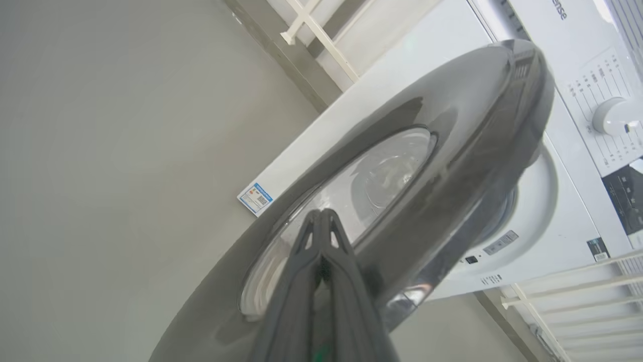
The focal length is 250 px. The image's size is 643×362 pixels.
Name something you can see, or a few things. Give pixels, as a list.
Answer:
- pale wall [397,20]
- darker grey strip [281,55]

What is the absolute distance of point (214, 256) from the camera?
2.147 ft
